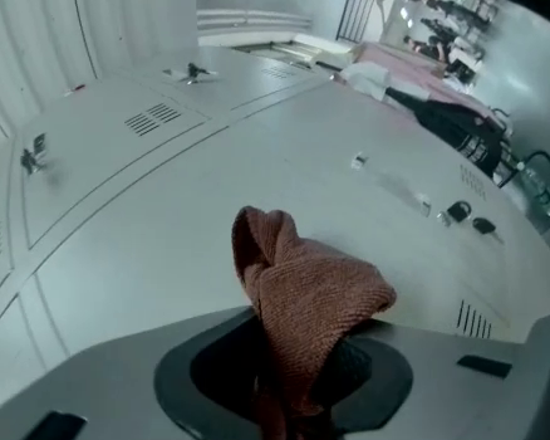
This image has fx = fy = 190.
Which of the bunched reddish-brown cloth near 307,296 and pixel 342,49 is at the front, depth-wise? bunched reddish-brown cloth near 307,296
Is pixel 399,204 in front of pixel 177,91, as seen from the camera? Yes.
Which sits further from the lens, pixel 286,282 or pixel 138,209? pixel 138,209
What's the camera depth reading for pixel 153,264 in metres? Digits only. 0.12
